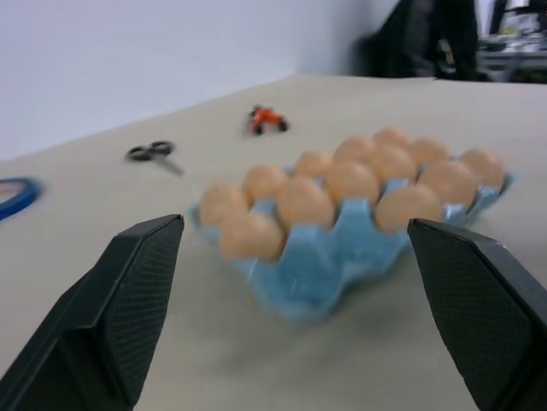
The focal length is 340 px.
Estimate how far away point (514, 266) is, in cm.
6.9
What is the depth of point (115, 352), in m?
0.062
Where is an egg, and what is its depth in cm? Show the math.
Location: (413, 201)
Endpoints: (374, 217), (439, 199)
Size in the image = √((439 - 374)² + (217 - 199)²) = 67 px
True size ≈ 4.1 cm
Distance = focal length × true size / size in the image = 340 × 4.1 / 67 = 20.8 cm
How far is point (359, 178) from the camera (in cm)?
24.0
